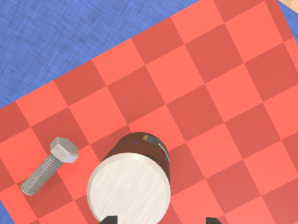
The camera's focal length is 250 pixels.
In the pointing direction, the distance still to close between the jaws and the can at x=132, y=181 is 9.4 centimetres.
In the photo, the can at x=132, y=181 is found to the left of the gripper.
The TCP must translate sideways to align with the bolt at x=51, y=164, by 13.8 centimetres to the left.
